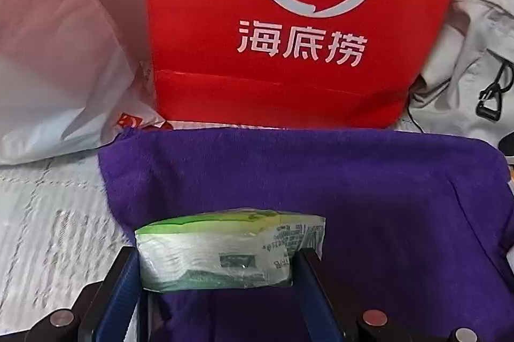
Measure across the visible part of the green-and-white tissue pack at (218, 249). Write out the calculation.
Real span ≈ 6.2 cm
Opposite edges: (140, 256), (322, 242)
Span in the image = sqrt((322 - 140)^2 + (256 - 242)^2) = 183 px
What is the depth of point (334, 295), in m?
0.079
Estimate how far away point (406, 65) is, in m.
0.226
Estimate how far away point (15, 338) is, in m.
0.065
